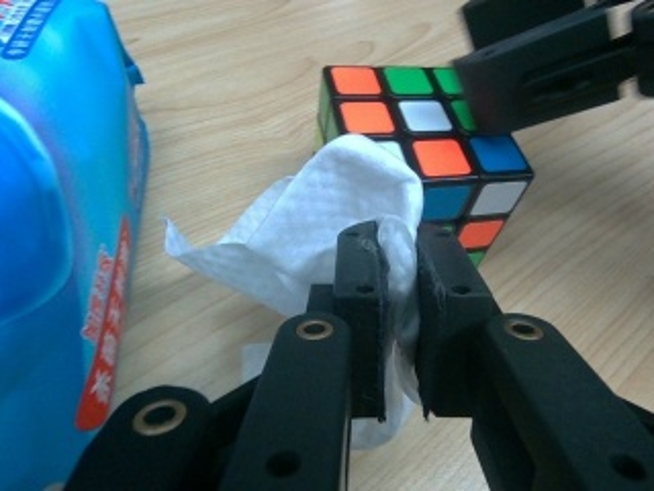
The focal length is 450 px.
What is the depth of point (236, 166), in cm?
19.4
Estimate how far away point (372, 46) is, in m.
0.26
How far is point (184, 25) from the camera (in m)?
0.25
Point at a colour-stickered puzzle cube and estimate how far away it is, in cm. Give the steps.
Position in the image: (397, 105)
Endpoints: (332, 66), (514, 205)
Size in the image = √((514 - 332)² + (205 - 66)²) = 229 px
Real size ≈ 7.2 cm
Depth = focal length · real size / size in the image = 450 · 7.2 / 229 = 14.1 cm
